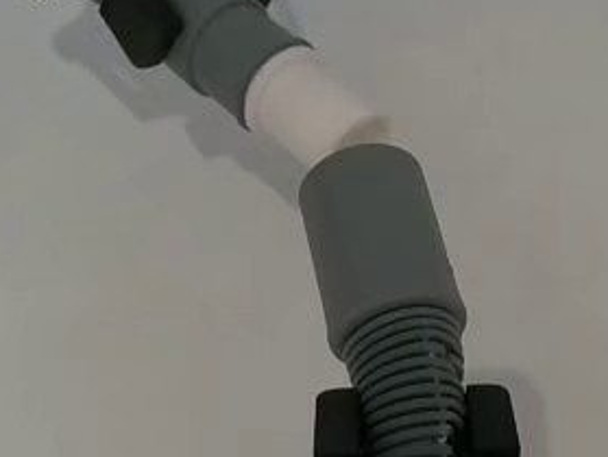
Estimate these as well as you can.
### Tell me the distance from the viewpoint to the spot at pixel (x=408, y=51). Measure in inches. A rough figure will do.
16 inches

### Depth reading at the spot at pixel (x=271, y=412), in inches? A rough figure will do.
10 inches

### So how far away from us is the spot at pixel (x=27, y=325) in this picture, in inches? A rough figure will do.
11 inches

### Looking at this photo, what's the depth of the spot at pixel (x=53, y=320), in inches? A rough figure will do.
11 inches

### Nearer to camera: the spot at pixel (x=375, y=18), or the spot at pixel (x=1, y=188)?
The spot at pixel (x=1, y=188)

